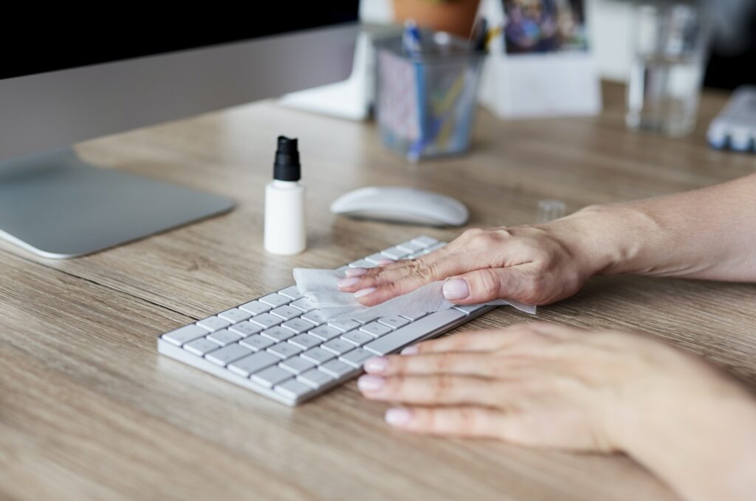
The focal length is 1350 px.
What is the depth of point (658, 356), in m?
0.736
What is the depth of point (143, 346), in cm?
79.8
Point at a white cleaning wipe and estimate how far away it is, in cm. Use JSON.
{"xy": [353, 309], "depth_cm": 84.0}
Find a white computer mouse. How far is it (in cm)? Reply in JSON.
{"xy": [402, 206], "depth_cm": 101.7}
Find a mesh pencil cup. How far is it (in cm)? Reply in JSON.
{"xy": [427, 95], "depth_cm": 120.0}
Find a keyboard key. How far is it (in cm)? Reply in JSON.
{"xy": [413, 332], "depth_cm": 82.2}
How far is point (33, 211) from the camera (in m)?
0.969
